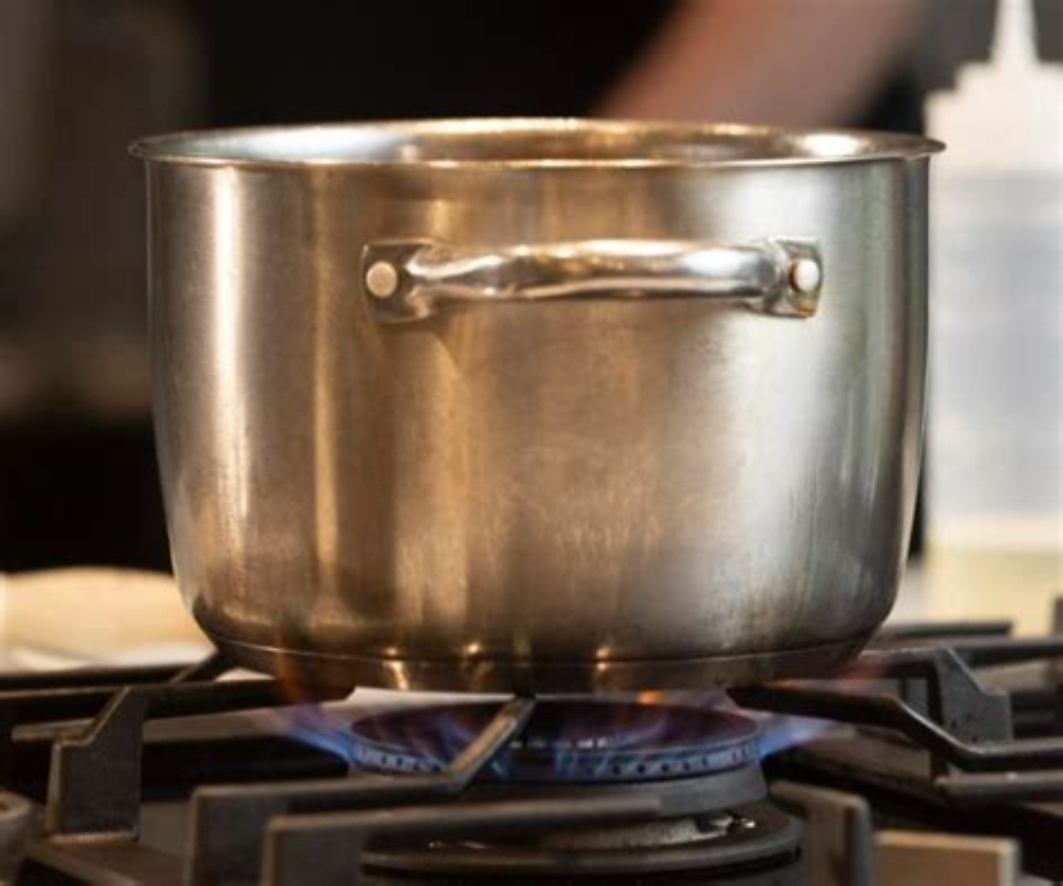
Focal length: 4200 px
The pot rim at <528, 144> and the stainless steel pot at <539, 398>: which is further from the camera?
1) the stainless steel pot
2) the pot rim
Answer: 2
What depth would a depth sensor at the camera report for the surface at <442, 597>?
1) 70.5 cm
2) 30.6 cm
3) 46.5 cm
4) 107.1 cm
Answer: 4
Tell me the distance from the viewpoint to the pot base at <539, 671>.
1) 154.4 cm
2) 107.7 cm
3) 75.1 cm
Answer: 2
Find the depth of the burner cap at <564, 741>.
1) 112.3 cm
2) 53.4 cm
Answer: 1
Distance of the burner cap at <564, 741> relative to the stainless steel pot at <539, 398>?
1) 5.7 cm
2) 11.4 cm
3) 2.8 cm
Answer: 2
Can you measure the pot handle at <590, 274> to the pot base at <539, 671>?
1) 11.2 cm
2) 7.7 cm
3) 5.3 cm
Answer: 1
